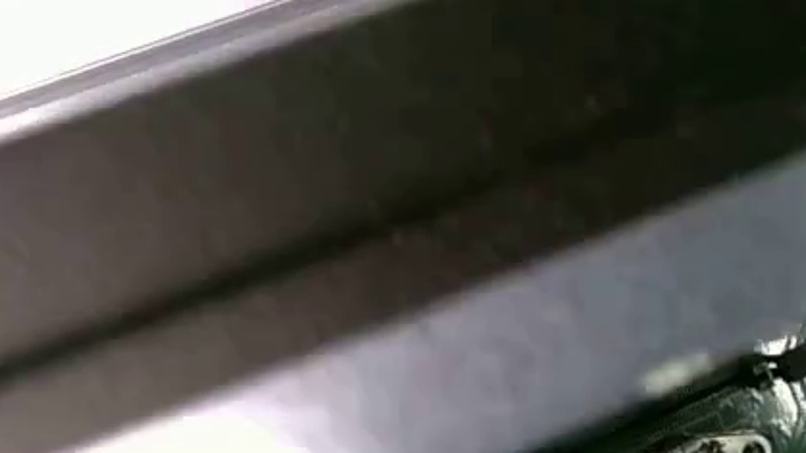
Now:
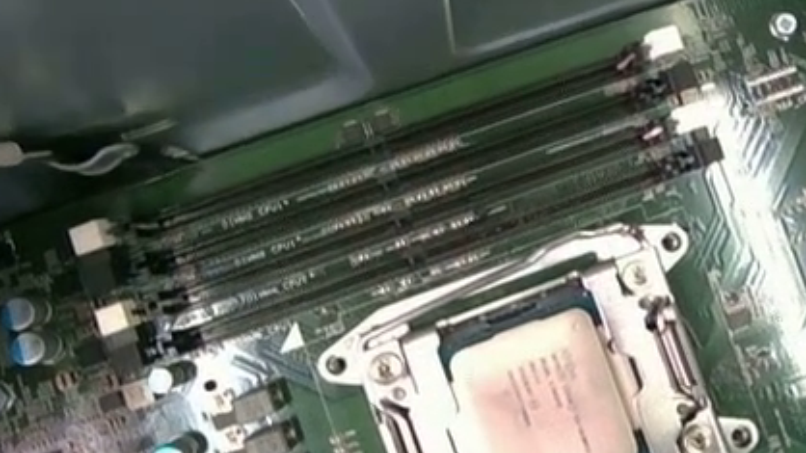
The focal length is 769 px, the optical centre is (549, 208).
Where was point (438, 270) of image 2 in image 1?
out of view
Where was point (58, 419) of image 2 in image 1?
out of view
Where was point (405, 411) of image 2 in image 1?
out of view
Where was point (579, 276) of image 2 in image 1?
out of view
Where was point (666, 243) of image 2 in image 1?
out of view
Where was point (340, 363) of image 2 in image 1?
out of view
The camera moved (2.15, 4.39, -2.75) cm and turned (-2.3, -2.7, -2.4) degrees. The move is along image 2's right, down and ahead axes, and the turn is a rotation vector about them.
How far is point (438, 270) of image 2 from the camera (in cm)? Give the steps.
Same point in image 1: out of view, so can't triangulate
Depth ~ 20.2 cm
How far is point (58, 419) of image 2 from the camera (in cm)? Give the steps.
Same point in image 1: out of view, so can't triangulate
Depth ~ 19.2 cm
